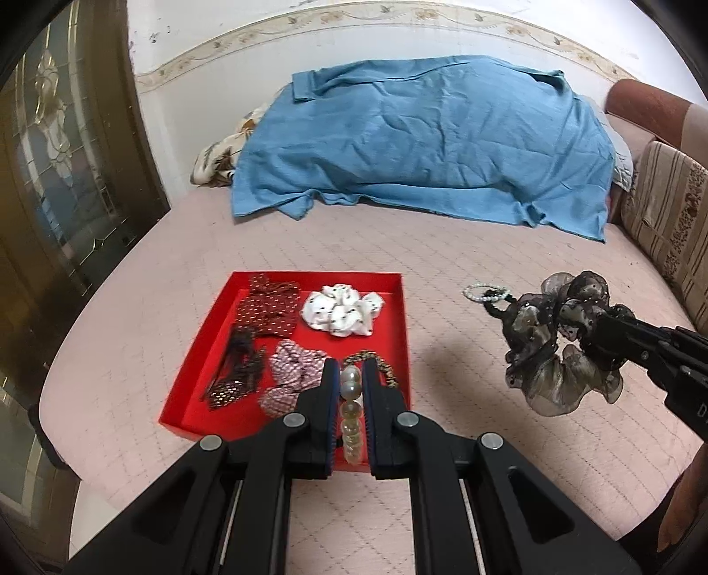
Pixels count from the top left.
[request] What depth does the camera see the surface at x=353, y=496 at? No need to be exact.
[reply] 0.18 m
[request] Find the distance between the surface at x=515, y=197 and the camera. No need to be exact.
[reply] 0.52 m
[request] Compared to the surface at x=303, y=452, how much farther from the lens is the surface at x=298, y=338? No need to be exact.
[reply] 0.24 m
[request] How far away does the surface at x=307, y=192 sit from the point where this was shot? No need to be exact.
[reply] 0.57 m
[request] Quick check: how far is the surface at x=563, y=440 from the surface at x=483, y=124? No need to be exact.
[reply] 0.58 m
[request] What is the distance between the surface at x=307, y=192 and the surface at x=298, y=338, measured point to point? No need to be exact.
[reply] 0.38 m
